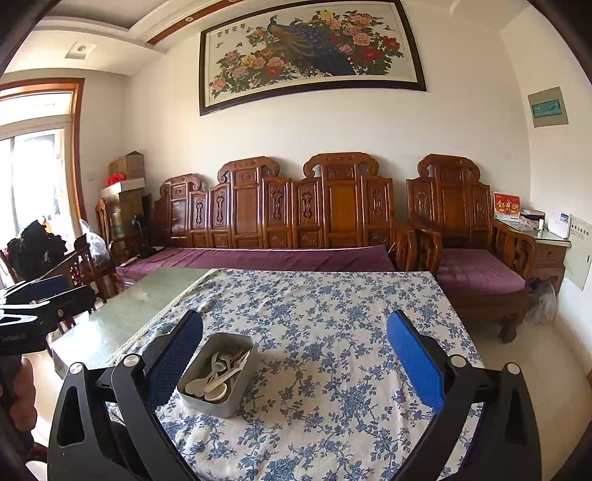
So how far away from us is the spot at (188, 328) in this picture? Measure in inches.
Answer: ~3.8 inches.
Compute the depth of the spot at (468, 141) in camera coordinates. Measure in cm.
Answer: ~117.5 centimetres.
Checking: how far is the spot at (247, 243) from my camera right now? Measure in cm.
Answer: ~171.3 centimetres.
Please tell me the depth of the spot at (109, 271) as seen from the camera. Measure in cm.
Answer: ~151.3 centimetres.
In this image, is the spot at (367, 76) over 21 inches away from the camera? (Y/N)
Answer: Y.
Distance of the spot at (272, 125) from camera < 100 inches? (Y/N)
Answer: Y.
